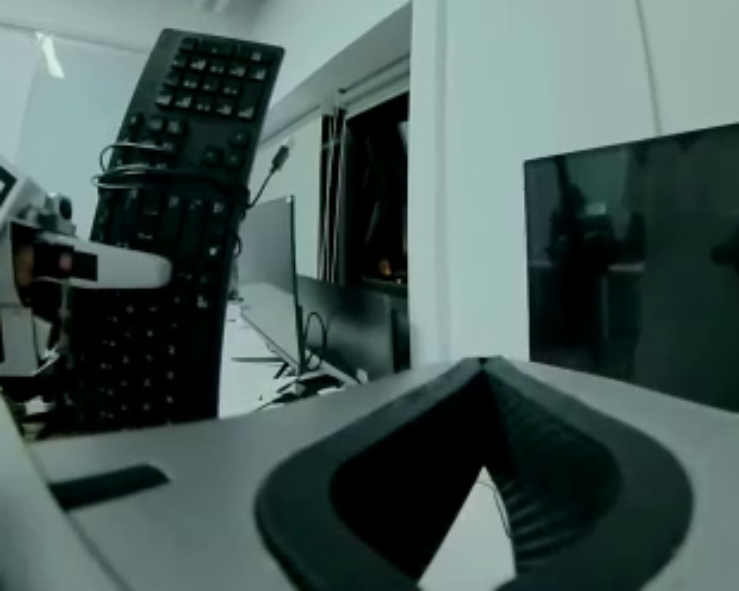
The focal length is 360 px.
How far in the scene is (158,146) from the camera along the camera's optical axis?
28.5cm

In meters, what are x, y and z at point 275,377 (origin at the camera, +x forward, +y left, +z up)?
(1.027, 0.252, -0.221)

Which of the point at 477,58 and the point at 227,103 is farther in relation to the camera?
the point at 477,58

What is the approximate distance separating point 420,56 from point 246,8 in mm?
2613

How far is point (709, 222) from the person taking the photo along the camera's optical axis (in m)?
0.198

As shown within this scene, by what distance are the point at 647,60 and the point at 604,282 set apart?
38.7 centimetres

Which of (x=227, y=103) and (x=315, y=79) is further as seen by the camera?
(x=315, y=79)

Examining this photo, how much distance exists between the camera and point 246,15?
2406 millimetres

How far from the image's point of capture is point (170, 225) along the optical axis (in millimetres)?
286

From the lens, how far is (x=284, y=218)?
2.585ft

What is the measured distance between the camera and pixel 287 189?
2.001 m

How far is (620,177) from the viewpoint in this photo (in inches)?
10.09

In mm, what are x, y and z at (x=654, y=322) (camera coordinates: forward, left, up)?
(257, -240, -40)

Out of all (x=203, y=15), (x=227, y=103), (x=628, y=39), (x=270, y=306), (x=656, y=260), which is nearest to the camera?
(x=656, y=260)

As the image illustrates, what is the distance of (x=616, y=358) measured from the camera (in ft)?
0.970

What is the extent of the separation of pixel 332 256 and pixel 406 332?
2.725ft

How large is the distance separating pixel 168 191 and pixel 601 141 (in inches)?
22.32

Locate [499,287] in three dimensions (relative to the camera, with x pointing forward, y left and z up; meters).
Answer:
(0.667, -0.244, 0.008)

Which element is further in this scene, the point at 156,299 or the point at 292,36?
the point at 292,36

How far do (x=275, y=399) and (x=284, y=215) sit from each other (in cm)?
40.6

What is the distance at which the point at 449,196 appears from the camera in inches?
29.57

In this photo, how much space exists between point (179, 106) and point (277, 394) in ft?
2.295

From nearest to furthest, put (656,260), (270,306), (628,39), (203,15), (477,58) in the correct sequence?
1. (656,260)
2. (628,39)
3. (477,58)
4. (270,306)
5. (203,15)
